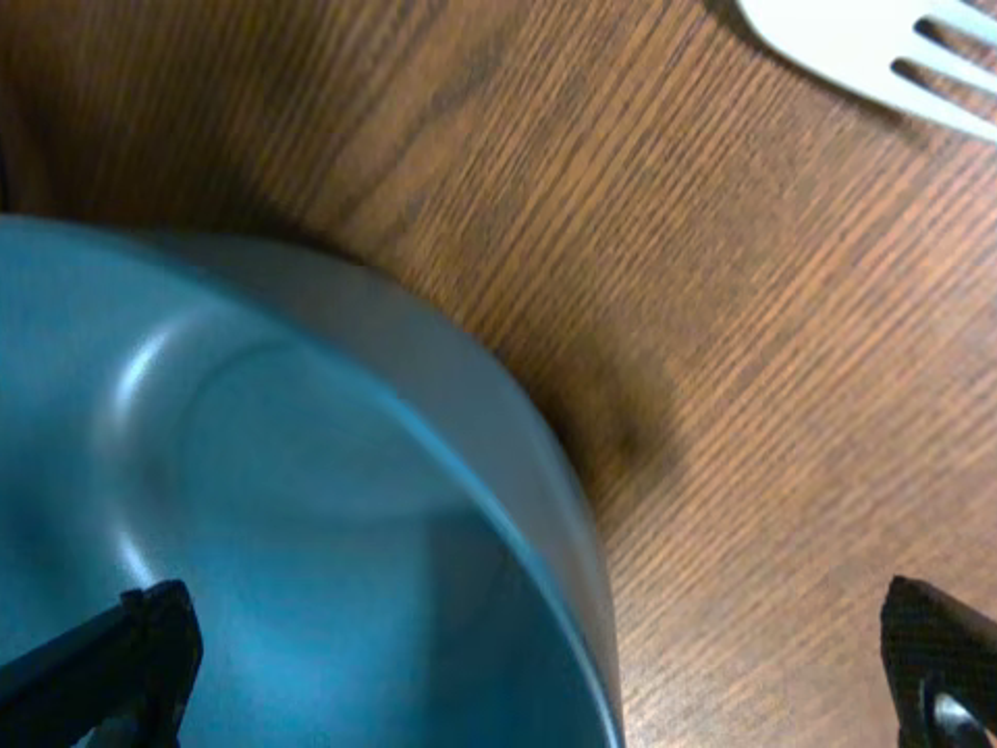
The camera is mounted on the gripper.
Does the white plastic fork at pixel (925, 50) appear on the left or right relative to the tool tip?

Right!

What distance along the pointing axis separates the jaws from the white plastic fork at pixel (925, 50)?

About 1.8in, forward only.

